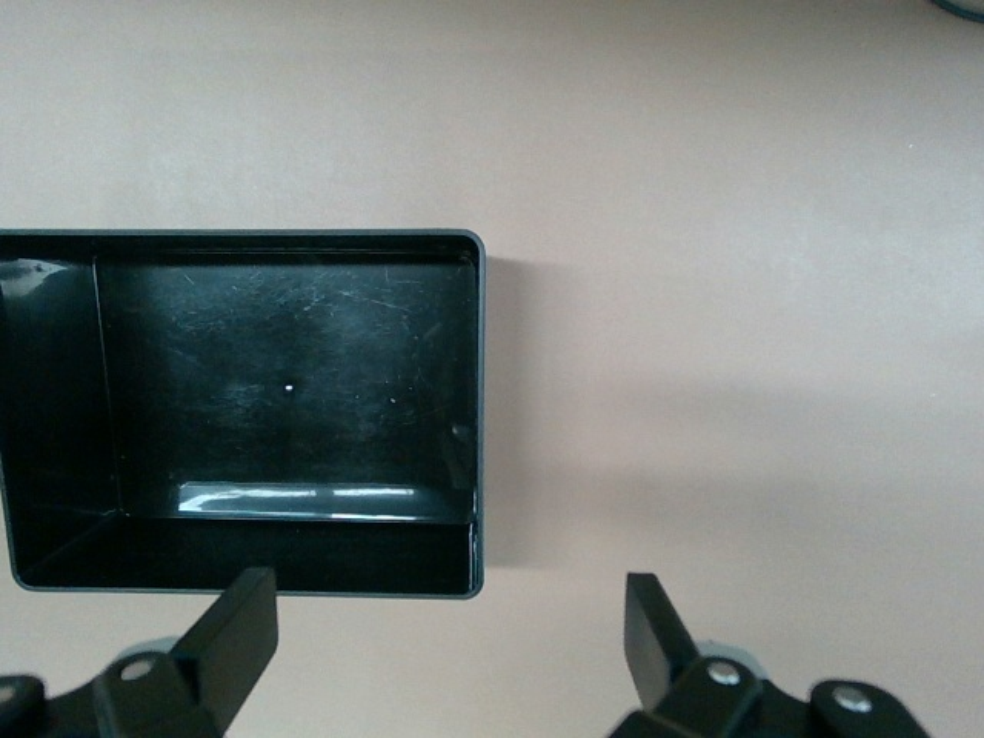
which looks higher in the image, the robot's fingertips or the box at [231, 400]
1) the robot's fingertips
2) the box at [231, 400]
2) the box at [231, 400]

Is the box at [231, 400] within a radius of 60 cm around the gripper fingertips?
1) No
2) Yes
2) Yes

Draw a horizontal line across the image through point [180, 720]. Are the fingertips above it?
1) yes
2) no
1) yes

